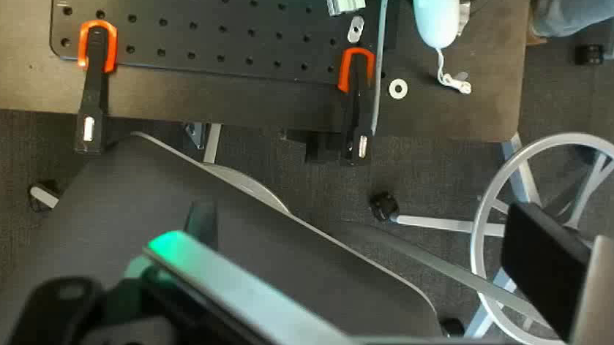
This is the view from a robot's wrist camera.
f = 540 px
> How far does the camera sit from the spot at pixel [306, 202] (m)?
1.3 m
> Give me the depth of the spot at pixel [450, 251]. Answer in m.
1.5 m
> Along the viewing direction, how far away is the spot at pixel [361, 204] (m)?
1.4 m
